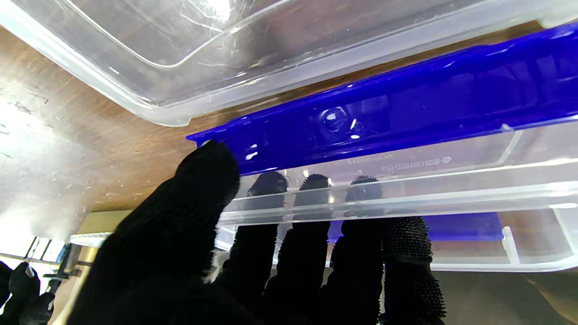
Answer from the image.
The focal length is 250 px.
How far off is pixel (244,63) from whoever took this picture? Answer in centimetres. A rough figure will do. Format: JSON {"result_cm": 11}
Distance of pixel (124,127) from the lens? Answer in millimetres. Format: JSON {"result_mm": 172}
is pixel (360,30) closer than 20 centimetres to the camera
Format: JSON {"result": true}
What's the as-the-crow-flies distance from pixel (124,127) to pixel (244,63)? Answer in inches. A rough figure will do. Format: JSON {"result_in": 4}
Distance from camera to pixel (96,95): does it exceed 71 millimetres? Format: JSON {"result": true}
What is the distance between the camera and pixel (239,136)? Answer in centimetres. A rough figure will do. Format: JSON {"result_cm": 12}
